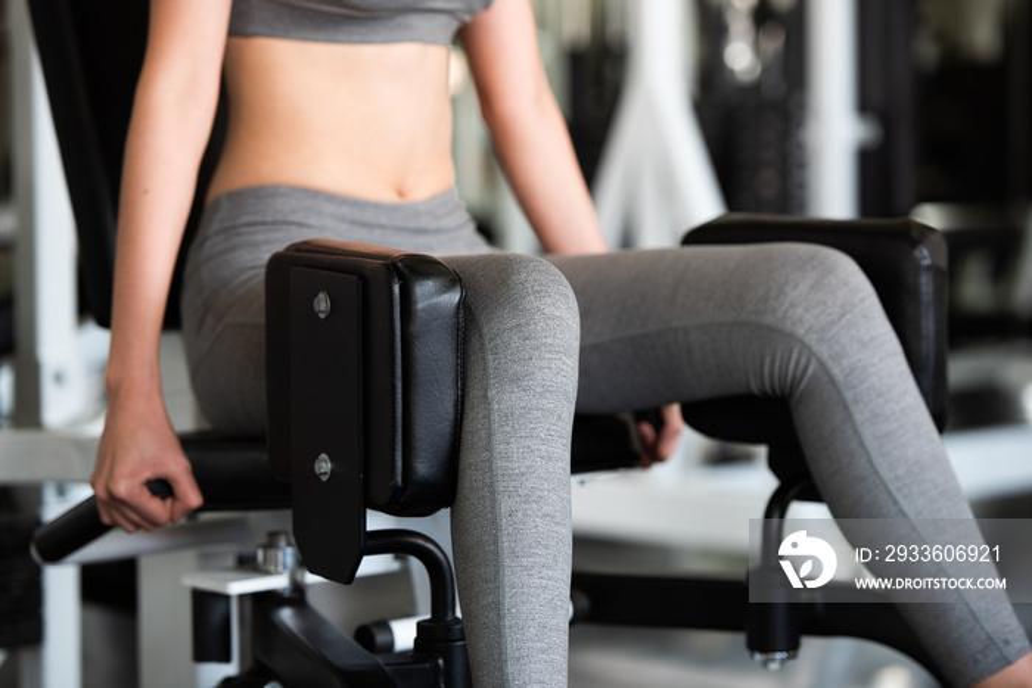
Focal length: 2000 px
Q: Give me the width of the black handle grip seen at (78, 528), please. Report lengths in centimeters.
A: Best guess: 3 centimetres.
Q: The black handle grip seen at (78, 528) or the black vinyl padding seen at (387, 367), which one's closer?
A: The black vinyl padding is closest.
